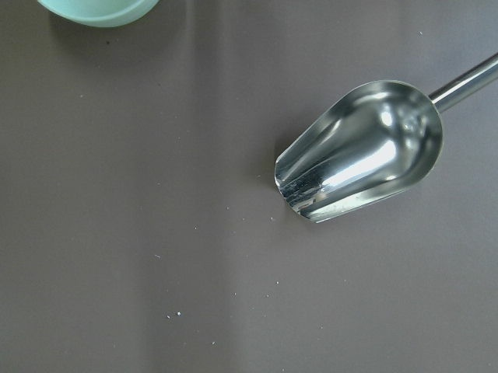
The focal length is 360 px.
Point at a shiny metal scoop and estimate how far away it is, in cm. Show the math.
Location: (362, 148)
Edges: (372, 81), (412, 185)
Apparent span = √((412 - 372)² + (185 - 81)²) = 111 px
True span ≈ 9.6 cm
Distance = focal length × true span / apparent span = 360 × 9.6 / 111 = 31.1 cm
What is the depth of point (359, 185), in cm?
32.1
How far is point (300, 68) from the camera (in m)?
0.34
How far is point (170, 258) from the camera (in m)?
0.35
